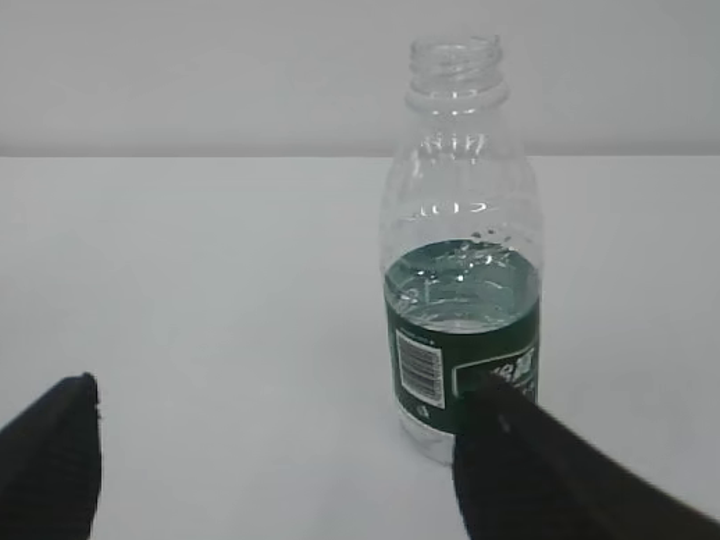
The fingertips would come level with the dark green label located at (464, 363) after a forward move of 115 mm.
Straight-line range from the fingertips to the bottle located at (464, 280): 142 mm.
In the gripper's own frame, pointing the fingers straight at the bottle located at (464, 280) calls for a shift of 71 mm right and 36 mm down.
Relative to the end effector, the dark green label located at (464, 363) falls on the right.
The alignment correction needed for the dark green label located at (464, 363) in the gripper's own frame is 74 mm right and 70 mm down.
